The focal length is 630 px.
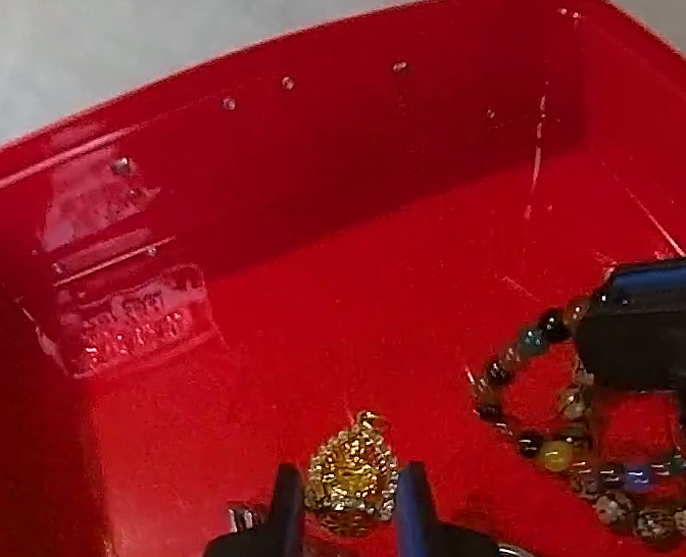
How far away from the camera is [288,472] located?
0.374ft

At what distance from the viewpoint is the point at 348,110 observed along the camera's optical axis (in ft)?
0.708

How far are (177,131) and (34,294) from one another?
0.081 meters

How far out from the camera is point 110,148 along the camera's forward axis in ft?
0.625

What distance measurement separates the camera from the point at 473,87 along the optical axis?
227 mm

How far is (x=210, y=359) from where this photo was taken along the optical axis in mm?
198

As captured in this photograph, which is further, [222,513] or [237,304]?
[237,304]

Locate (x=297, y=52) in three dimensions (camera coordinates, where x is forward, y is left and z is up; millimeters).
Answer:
(195, 15, 74)

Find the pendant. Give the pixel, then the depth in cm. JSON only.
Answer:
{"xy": [349, 477], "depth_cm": 12.1}

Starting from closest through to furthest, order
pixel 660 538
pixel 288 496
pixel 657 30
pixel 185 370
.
1. pixel 288 496
2. pixel 660 538
3. pixel 185 370
4. pixel 657 30

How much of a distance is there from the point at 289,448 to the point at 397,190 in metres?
0.106

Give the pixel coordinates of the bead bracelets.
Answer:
(636,473)

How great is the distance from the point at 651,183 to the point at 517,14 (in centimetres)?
7.8

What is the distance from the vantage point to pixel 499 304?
0.200m

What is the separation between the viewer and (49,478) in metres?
0.173

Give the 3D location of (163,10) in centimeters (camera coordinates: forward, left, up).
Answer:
(35.7, 11.2, 16.9)

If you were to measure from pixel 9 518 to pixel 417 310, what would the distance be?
0.467 feet

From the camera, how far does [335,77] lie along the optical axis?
0.673 ft

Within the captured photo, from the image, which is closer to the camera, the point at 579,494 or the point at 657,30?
the point at 579,494
